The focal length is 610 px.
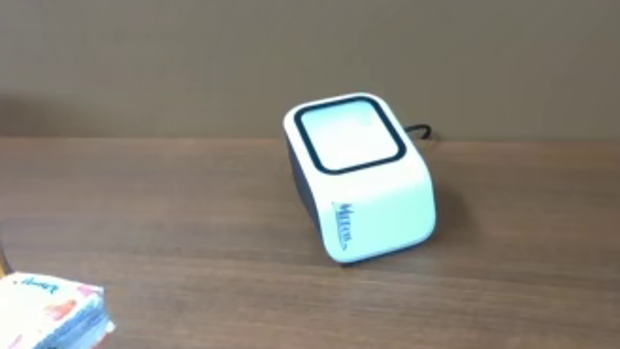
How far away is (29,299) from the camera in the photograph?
0.27 metres

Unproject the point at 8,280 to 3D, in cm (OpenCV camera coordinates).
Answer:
(-13.3, 4.7, 28.4)

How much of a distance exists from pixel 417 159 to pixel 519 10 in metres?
0.20

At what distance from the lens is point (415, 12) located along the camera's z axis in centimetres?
57.6

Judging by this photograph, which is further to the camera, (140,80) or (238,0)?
(140,80)

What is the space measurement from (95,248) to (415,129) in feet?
1.07

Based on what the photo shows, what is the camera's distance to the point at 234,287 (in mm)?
447

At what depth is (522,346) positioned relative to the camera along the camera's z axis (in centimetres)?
35.2

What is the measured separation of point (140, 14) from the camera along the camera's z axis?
2.200ft

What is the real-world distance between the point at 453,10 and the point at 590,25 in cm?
12.5

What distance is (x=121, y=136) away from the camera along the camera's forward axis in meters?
0.76

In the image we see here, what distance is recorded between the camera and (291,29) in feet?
2.05

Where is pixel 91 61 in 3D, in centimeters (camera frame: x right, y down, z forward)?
(-24.8, -13.0, 71.9)

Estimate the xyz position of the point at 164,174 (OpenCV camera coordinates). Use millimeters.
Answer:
(-147, 0, 644)

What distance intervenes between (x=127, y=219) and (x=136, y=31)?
0.754ft

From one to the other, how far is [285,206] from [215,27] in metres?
0.22

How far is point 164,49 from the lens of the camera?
26.84 inches

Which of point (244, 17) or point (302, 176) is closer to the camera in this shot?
point (302, 176)

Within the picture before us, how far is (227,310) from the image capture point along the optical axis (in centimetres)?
42.6

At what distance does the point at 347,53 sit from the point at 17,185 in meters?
0.37

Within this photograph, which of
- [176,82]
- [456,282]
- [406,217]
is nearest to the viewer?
[456,282]

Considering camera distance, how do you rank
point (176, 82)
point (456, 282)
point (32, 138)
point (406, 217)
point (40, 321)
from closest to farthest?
point (40, 321), point (456, 282), point (406, 217), point (176, 82), point (32, 138)

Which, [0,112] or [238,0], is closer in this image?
[238,0]
